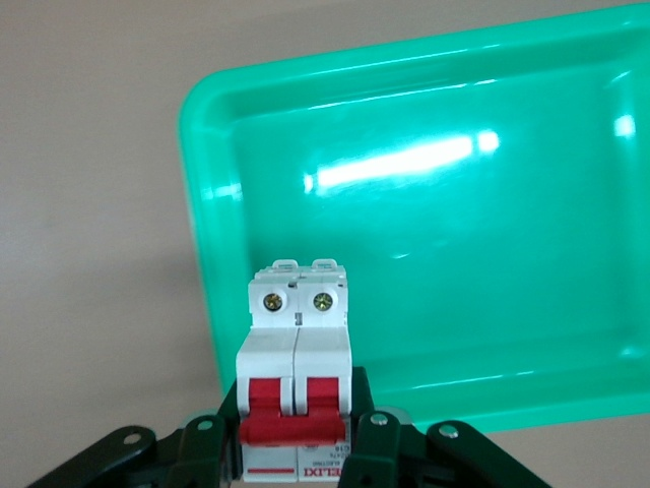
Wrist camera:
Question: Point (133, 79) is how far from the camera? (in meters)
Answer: It's 0.279 metres away.

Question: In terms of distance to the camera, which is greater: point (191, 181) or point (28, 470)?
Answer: The farther one is point (28, 470).

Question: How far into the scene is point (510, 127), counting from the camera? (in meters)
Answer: About 0.275 metres from the camera.

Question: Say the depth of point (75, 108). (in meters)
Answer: Point (75, 108) sits about 0.282 metres away.

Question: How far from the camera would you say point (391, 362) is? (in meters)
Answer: The depth is 0.291 metres.

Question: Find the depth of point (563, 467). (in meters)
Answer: Somewhere near 0.295 metres.

